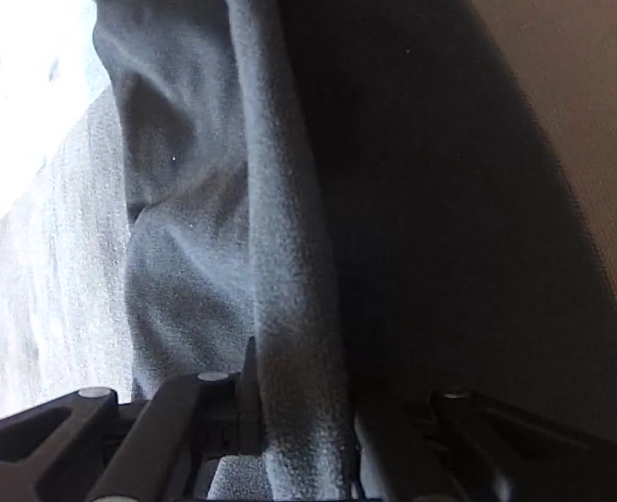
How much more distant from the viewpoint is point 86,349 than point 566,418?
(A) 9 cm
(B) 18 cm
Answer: (B) 18 cm
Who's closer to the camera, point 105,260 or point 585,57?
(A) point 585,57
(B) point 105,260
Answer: (A) point 585,57
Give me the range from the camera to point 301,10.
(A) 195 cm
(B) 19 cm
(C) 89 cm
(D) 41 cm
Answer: (B) 19 cm
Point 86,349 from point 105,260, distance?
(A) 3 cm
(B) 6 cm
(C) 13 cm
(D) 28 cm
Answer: (B) 6 cm
